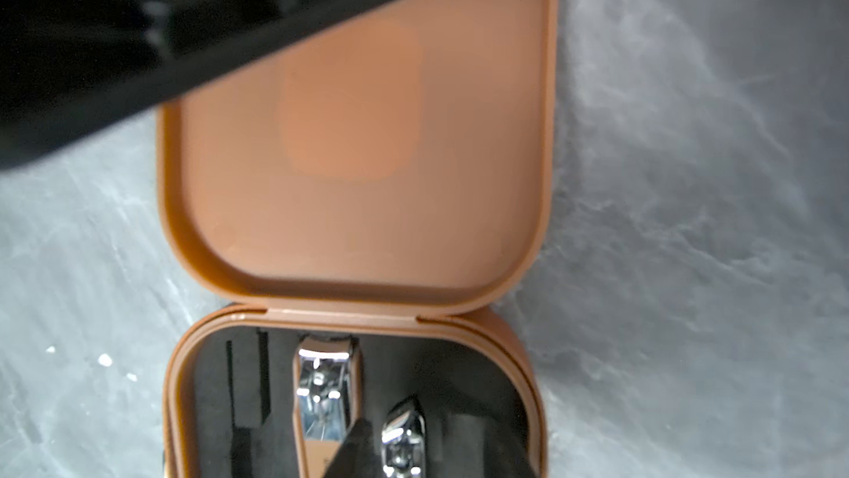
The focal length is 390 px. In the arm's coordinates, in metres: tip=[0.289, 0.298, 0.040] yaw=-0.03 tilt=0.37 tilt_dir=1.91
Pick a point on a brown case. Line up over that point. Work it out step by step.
Brown case: at (354, 264)
Going straight down, the gripper lands at: (414, 423)
Offset right in the picture ≈ -0.016 m
Offset up in the picture ≈ 0.039 m
Picture right, in the arm's axes = (cos(yaw), sin(yaw)) = (cos(-0.03), sin(-0.03)) = (1.000, -0.030)
Picture up, in the arm's axes = (-sin(yaw), cos(yaw)) = (0.030, 1.000)
Move = offset right · picture right + offset up · picture up = -0.016 · (1.000, -0.030) + 0.039 · (0.030, 1.000) = (-0.015, 0.039) m
Target = tip + move = (0.289, 0.298) + (-0.015, 0.039) = (0.274, 0.337) m
Distance to move = √((-0.015)² + 0.039²) = 0.042 m
Lined up before moving (within 0.02 m)? 0.042 ≥ 0.02, so no
